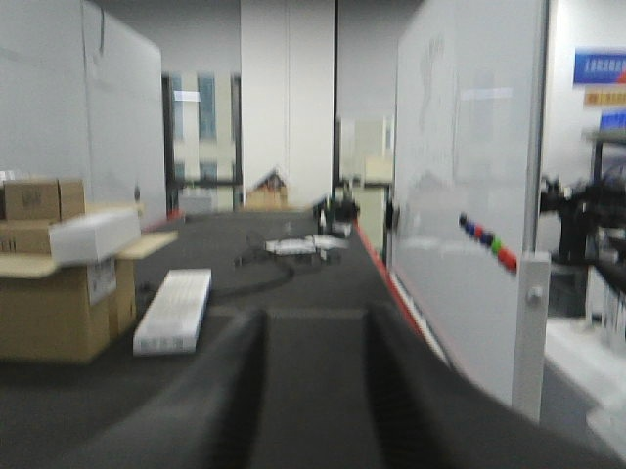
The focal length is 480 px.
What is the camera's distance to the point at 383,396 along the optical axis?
10.1 centimetres

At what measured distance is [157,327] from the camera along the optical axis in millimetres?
1195

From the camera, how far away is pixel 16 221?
3.953 feet

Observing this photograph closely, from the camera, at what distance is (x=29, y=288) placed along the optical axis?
1.055m

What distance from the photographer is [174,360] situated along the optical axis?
44.01 inches

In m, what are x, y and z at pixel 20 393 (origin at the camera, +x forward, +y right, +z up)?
(0.970, -0.582, -0.350)

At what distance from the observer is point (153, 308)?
1328 mm

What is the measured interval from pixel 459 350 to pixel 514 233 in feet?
1.101

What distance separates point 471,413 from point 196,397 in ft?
0.140

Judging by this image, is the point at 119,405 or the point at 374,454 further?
the point at 119,405

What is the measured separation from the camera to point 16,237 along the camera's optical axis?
1155 millimetres

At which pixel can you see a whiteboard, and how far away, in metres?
(470, 175), 1.008 metres

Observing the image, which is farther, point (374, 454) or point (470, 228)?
point (470, 228)

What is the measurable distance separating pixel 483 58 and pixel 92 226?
89.4cm

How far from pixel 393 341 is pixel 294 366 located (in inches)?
40.51

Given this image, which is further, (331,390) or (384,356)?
(331,390)

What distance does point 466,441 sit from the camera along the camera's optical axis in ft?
0.215

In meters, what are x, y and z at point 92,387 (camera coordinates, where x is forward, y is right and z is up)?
(0.990, -0.446, -0.345)
